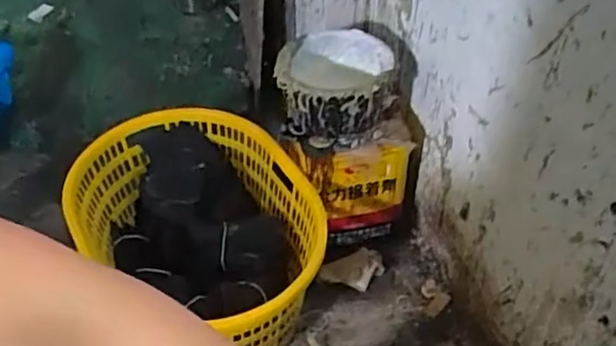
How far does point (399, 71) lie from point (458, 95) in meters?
0.27

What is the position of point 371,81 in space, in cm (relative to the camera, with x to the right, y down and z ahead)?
(12.1, -17.4, 122.2)

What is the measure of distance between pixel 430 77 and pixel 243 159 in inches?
19.74

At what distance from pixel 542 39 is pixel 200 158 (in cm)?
89.2

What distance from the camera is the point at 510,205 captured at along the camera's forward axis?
46.41 inches

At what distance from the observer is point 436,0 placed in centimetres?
116.8

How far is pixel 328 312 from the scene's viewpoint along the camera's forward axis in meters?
1.49

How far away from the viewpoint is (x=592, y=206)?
0.93 meters

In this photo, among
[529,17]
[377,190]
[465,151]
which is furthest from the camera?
[377,190]

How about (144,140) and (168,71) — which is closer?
(144,140)

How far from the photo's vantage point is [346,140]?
4.423 feet

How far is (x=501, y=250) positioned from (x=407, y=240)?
1.153 ft

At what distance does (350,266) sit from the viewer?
1.52 metres

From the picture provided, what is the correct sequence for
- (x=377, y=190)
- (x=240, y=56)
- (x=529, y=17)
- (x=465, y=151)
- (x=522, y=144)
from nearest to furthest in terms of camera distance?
(x=529, y=17)
(x=522, y=144)
(x=465, y=151)
(x=377, y=190)
(x=240, y=56)

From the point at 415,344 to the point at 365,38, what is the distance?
679 mm

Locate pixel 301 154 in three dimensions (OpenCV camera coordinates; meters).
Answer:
(-0.015, -0.040, 1.409)

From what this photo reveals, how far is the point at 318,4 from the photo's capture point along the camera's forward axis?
1.54m

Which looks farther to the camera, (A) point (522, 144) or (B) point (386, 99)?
(B) point (386, 99)

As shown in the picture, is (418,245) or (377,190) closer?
(377,190)

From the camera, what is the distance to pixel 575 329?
1062 millimetres

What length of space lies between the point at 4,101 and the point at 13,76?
4.47 inches

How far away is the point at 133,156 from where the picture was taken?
1.57 m

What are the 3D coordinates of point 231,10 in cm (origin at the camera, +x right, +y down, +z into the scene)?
(-28.3, -60.1, 235.6)
